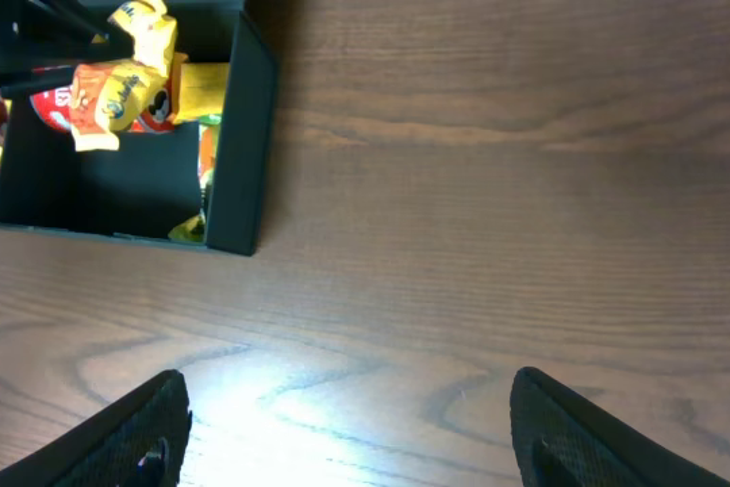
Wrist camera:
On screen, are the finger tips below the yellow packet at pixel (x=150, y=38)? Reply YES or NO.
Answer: YES.
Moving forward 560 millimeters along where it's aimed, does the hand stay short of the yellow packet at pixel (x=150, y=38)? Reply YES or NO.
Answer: NO
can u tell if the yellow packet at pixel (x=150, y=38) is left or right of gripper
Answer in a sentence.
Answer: From the hand's current position, the yellow packet at pixel (x=150, y=38) is to the left.
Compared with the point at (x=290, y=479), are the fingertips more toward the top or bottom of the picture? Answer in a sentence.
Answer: The fingertips are closer to the top edge than the point at (x=290, y=479).
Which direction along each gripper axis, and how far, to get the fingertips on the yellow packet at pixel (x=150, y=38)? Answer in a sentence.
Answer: The fingertips will meet the yellow packet at pixel (x=150, y=38) after a gripper-frame move of 130 millimeters to the left, 74 millimeters up and 247 millimeters forward.
